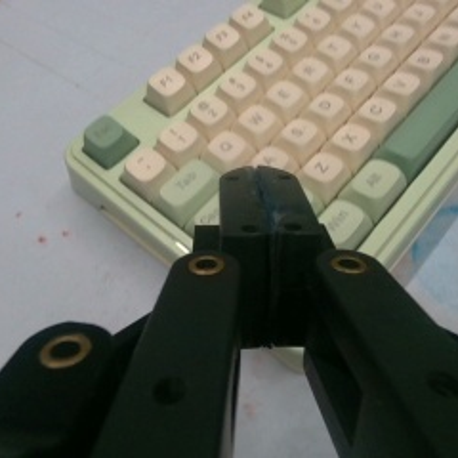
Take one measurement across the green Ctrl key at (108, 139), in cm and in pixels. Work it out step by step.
Real size ~ 1.8 cm
Opposite edges: (91, 157), (120, 128)
Size in pixels = sqrt((120 - 91)**2 + (157 - 128)**2) = 41 px
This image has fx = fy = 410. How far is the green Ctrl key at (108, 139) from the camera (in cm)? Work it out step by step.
Depth = focal length * real size / size in pixels = 410 * 1.8 / 41 = 18.0 cm
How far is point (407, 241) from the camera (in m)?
0.157
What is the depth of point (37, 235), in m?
0.201
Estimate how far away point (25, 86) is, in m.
0.266
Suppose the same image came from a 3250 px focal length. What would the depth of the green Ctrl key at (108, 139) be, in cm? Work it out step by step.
Depth = focal length * real size / size in pixels = 3250 * 1.8 / 41 = 142.7 cm
